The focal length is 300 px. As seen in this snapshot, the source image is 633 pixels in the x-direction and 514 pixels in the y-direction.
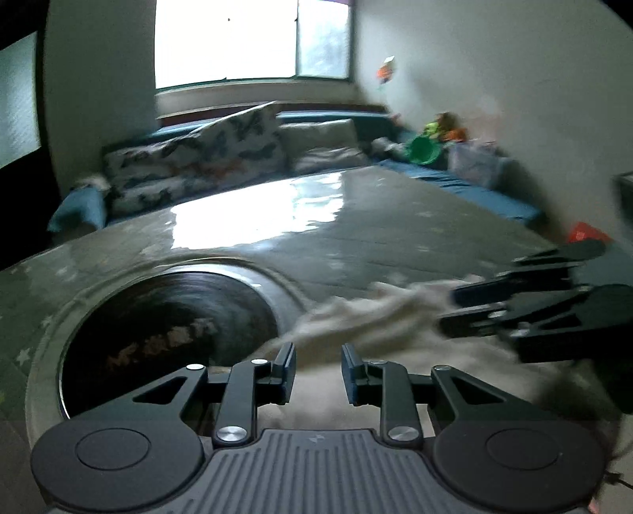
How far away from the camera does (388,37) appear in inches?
82.66

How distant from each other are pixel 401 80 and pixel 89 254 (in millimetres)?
2840

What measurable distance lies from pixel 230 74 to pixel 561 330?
295.4 cm

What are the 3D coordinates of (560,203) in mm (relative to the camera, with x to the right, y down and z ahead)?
(1618, -513, 1448)

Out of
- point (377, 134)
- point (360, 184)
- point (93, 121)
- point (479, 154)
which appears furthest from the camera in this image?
point (377, 134)

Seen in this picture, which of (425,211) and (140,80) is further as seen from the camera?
(140,80)

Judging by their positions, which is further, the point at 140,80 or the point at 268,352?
the point at 140,80

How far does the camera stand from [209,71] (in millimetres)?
2035

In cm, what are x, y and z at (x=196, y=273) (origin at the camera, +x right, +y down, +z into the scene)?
(-14.6, -0.7, 32.9)

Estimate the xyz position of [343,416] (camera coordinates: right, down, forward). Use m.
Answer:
(0.014, 0.083, 0.166)

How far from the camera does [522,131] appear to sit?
1.513m

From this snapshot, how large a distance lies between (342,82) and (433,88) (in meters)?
1.092

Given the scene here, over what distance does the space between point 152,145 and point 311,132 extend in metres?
1.067

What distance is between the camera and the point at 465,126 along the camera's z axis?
1.906 meters

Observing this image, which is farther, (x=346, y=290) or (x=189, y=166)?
(x=189, y=166)

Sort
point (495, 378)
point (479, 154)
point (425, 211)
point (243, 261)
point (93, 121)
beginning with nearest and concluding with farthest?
point (495, 378) < point (243, 261) < point (425, 211) < point (93, 121) < point (479, 154)

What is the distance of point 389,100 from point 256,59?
1349 mm

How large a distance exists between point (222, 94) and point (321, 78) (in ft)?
3.613

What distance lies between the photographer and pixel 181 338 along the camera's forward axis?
0.245 metres

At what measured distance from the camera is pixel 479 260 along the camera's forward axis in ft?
1.182

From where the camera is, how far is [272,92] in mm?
2331

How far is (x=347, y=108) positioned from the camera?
2.422 meters

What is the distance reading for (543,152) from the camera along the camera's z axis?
1432 millimetres
